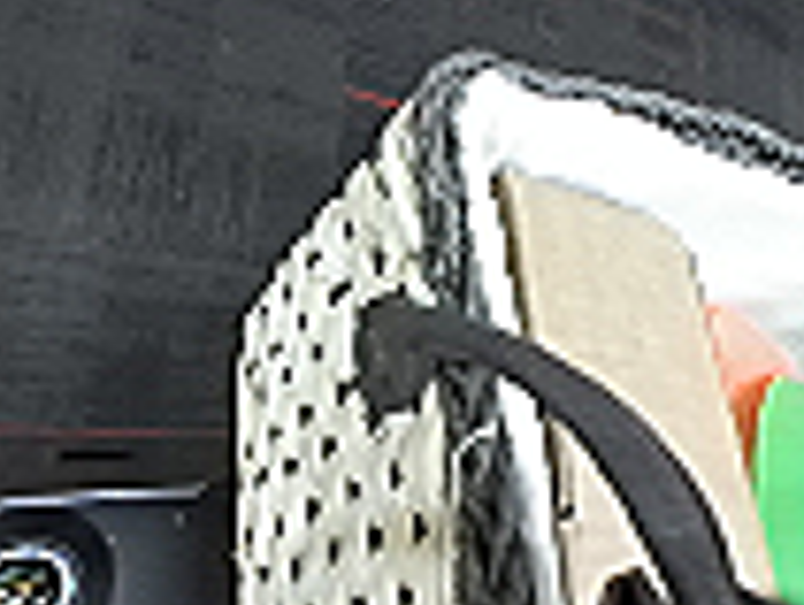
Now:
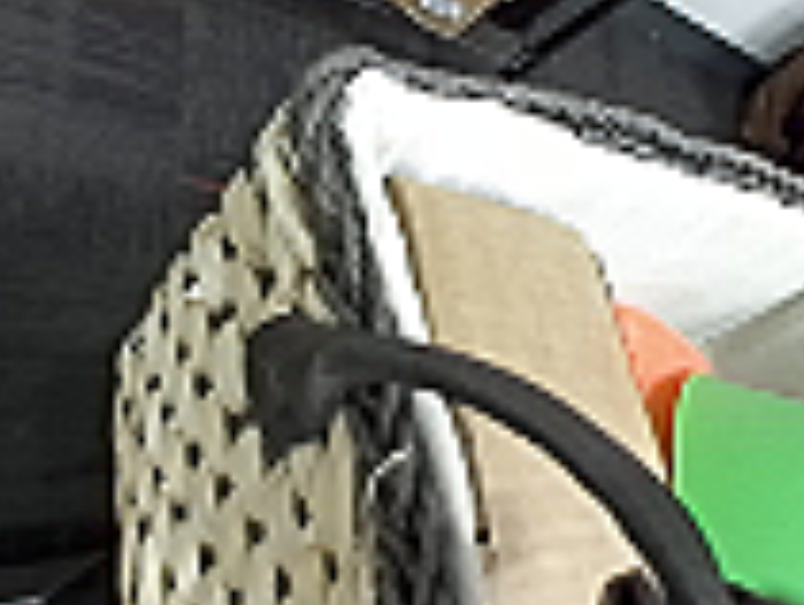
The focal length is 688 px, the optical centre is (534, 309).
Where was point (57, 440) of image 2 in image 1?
[194, 384]
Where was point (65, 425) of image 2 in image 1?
[201, 371]
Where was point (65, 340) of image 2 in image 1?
[205, 296]
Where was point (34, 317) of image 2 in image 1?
[181, 274]
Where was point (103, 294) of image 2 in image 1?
[239, 257]
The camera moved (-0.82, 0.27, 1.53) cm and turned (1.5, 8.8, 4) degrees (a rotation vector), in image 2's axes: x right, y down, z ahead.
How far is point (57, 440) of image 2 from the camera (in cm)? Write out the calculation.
Same point in image 1: (194, 384)
Lens distortion: small
Corrected for the turn = (194, 384) rotated by (-1.5, -8.8, -4) degrees = (57, 440)
Disparity in x = 57 - 57 = 0 px, too small to triangulate
Depth by eye ≈ 64.7 cm
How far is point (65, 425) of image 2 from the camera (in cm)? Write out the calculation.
Same point in image 1: (201, 371)
Lens distortion: small
Corrected for the turn = (201, 371) rotated by (-1.5, -8.8, -4) degrees = (64, 425)
Disparity in x = 64 - 65 = -1 px, too small to triangulate
Depth by eye ≈ 65.4 cm
